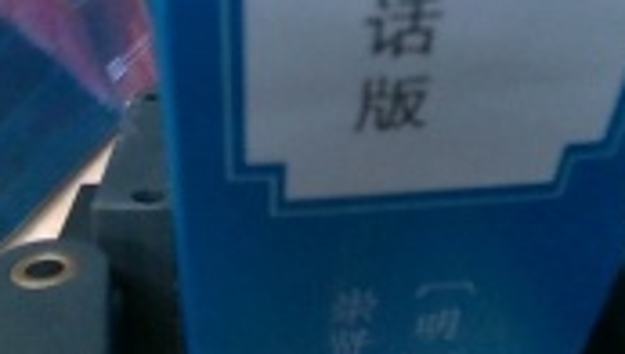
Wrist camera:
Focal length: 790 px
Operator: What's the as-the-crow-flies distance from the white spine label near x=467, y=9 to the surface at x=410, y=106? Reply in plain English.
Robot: Somewhere around 0.8cm.
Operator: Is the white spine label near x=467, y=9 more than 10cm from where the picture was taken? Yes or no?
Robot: No.
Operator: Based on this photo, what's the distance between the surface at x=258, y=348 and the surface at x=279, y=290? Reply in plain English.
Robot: Somewhere around 0.7cm.
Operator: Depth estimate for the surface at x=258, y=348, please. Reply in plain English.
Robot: It's 6.5cm away.
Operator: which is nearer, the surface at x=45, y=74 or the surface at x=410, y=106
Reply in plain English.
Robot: The surface at x=410, y=106 sits closer.
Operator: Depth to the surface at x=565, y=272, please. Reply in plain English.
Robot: Roughly 6.3cm.
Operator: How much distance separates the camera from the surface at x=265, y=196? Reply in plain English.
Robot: It's roughly 5.4cm from the lens.
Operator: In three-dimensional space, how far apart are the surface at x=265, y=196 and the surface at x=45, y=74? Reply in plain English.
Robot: Just about 15.4cm.
